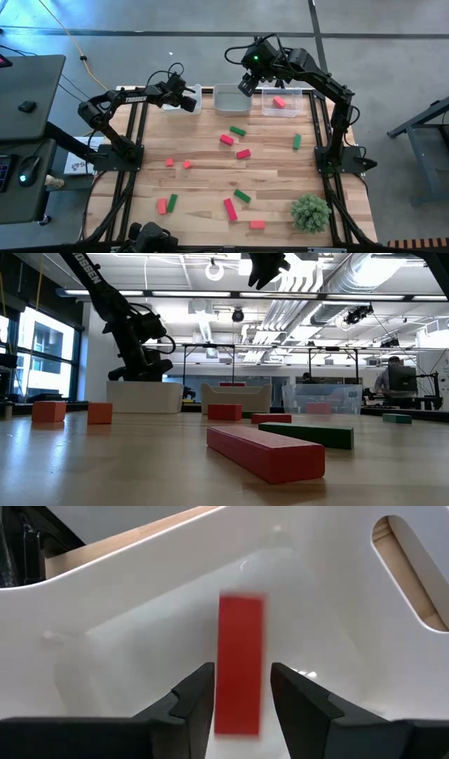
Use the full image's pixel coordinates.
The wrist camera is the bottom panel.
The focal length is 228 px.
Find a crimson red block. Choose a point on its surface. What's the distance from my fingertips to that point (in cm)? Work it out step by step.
Where the fingertips would meet: pixel (246, 674), depth ≈ 11.0 cm
Crimson red block: pixel (240, 664), depth ≈ 10.4 cm
Ahead = object depth − fingertip depth = 10.4 − 11.0 = -0.6 cm
Right of the fingertips ≈ -0.3 cm
Down from the fingertips ≈ -0.5 cm
Straight-line distance = √(ahead² + right² + down²) = √((-0.6)² + (-0.3)² + (-0.5)²) = 0.8 cm
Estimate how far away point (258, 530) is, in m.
0.133
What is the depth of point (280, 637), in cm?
15.0
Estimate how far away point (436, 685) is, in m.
0.108
